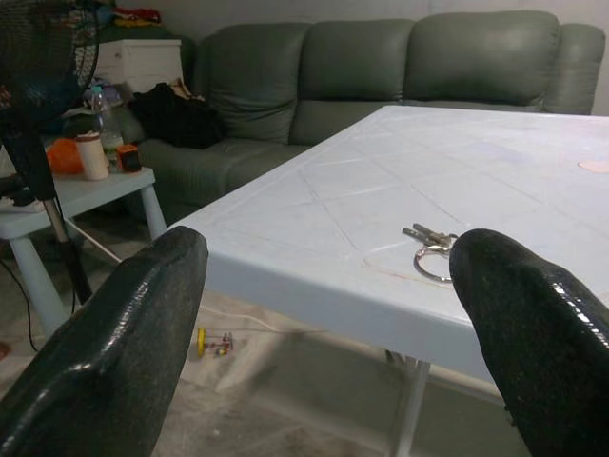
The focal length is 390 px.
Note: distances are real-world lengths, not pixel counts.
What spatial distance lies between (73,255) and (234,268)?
791 mm

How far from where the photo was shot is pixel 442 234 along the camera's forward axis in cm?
31.5

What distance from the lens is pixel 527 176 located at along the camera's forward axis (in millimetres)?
452

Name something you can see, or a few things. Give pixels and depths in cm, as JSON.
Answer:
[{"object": "keys", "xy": [432, 250], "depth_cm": 29.3}]

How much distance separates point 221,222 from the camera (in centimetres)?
34.9

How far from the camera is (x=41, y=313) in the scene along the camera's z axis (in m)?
1.07

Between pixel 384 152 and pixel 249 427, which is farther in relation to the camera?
pixel 249 427

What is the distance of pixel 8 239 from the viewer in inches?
38.20

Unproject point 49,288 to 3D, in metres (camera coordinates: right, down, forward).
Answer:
(-0.714, 0.177, 1.068)

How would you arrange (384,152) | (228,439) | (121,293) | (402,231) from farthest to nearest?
1. (228,439)
2. (384,152)
3. (402,231)
4. (121,293)

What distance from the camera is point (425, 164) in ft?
1.64

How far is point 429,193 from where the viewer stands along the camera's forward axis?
406mm

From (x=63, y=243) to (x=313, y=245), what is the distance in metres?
0.80

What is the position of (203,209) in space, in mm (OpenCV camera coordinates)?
(-100, -15, 376)

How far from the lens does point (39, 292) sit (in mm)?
1045

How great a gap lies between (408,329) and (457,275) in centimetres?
13.8

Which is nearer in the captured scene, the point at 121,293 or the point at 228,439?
the point at 121,293

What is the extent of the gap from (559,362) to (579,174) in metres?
0.49
